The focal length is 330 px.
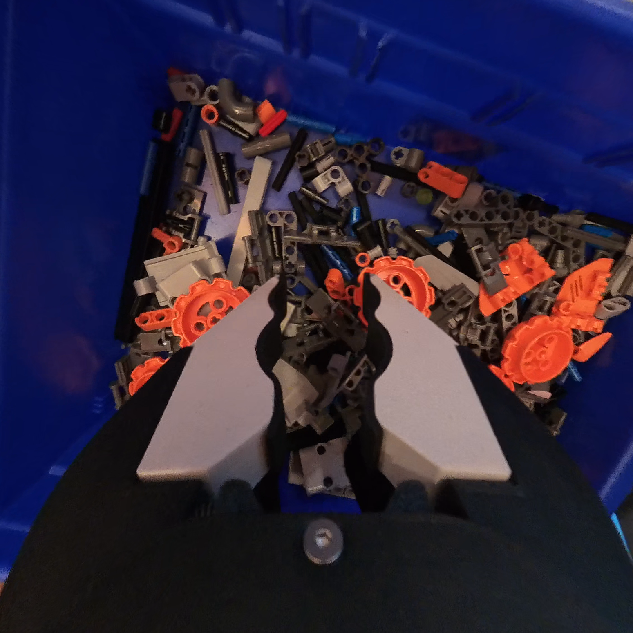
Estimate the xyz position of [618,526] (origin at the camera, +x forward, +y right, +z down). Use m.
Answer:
(0.208, 0.194, 0.135)

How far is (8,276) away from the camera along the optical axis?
10.8 cm

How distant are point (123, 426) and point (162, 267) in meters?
0.113

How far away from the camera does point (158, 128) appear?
151 mm

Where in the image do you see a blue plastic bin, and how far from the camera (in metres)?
(61, 133), 0.108 metres

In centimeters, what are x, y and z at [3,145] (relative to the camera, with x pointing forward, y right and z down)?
(9.3, -8.6, -4.7)

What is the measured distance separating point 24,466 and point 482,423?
6.97 inches

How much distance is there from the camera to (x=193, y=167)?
16.0cm

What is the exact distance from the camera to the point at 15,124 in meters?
0.094

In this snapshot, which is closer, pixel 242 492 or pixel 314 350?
pixel 242 492

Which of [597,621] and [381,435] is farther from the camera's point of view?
[381,435]

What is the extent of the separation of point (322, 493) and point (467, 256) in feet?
0.497

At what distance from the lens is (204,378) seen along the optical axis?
0.083 metres

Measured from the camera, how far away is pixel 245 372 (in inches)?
3.35

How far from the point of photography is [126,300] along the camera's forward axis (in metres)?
0.170

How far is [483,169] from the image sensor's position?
0.504 feet

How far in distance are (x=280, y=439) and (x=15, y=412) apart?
120 mm

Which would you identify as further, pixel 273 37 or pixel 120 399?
pixel 120 399
